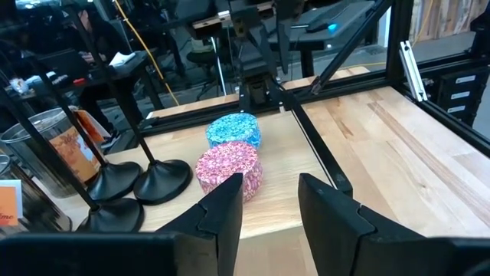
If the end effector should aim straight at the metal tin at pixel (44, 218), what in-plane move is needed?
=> left by 204 millimetres, down by 95 millimetres
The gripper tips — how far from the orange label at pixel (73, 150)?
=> 294 millimetres
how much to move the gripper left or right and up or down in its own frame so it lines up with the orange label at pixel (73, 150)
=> left by 224 millimetres, down by 59 millimetres
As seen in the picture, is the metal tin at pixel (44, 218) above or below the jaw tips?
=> below
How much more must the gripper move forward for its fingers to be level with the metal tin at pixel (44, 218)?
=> 98 millimetres
